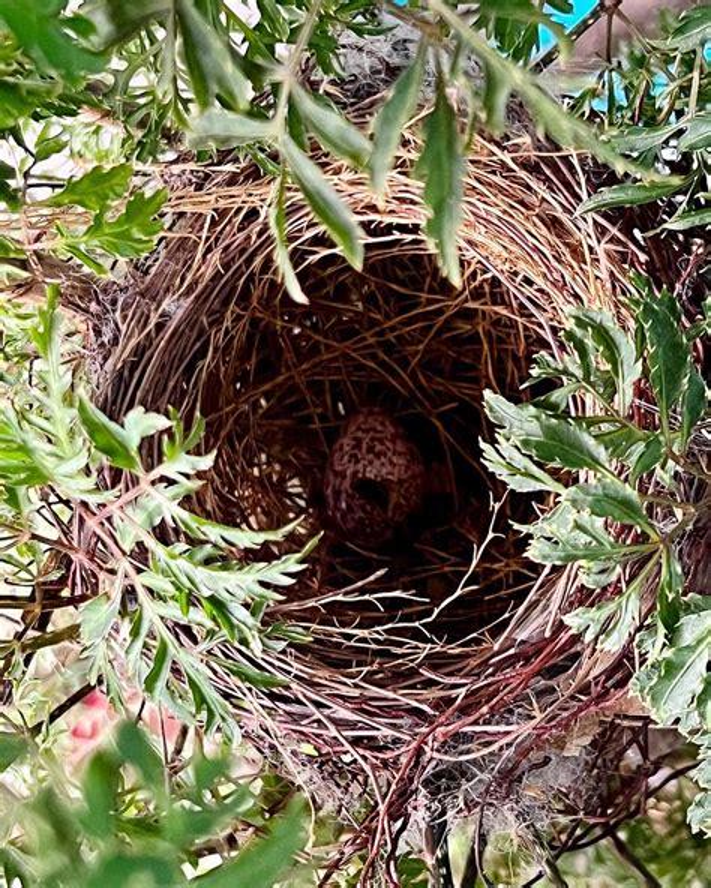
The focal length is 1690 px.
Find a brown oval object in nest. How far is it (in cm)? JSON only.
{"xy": [372, 479], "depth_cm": 28.4}
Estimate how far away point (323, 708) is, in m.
0.235
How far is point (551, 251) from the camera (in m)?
0.235
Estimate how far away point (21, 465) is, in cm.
19.8
